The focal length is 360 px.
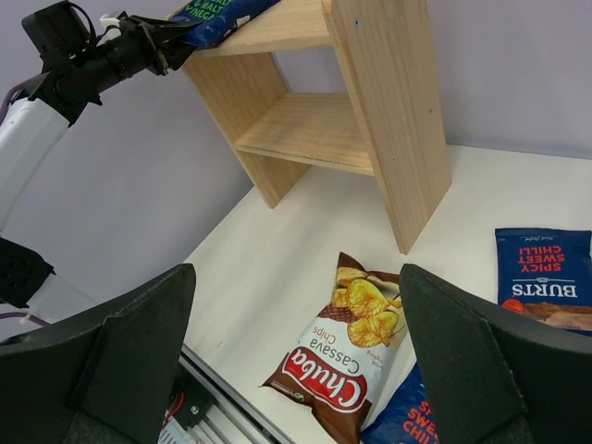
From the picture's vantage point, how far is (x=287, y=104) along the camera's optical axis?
829 millimetres

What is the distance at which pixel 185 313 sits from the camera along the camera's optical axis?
0.139 m

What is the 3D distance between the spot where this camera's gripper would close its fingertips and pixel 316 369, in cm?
43.5

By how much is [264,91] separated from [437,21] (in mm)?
380

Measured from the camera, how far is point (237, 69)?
76.1 cm

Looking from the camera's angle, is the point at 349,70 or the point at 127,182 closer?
the point at 349,70

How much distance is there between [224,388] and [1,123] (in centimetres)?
53.3

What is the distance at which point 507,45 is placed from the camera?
0.625 metres

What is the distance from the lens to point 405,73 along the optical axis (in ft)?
1.739

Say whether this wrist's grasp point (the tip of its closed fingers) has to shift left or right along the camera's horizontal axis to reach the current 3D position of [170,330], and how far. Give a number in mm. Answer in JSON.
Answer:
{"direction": "left", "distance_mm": 42}

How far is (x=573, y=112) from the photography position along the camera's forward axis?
25.33 inches

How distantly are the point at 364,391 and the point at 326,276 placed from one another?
0.263 meters

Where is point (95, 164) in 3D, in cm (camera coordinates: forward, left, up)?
(77.1, 43.7, 13.3)

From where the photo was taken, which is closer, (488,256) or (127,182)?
(488,256)

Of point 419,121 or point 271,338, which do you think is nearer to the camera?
point 419,121

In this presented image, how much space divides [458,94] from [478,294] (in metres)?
0.422

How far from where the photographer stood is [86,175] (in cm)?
76.5

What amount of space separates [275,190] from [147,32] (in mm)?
473

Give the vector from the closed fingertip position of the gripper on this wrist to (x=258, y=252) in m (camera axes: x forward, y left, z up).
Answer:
(0.710, 0.095, -0.042)

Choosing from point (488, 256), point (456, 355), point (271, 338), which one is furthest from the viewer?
point (271, 338)

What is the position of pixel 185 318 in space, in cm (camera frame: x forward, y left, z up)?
(13.9, 4.4, -3.6)

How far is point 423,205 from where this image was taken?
69.3 cm

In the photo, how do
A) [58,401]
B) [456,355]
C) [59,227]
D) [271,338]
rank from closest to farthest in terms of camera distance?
[58,401], [456,355], [271,338], [59,227]

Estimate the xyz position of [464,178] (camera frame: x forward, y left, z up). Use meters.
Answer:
(0.766, -0.351, 0.102)

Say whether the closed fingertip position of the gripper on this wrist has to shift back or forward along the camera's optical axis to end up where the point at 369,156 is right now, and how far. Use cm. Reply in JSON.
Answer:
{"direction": "forward", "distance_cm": 39.4}

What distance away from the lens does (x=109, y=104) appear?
2.488 feet

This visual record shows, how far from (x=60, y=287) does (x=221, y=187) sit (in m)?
0.574
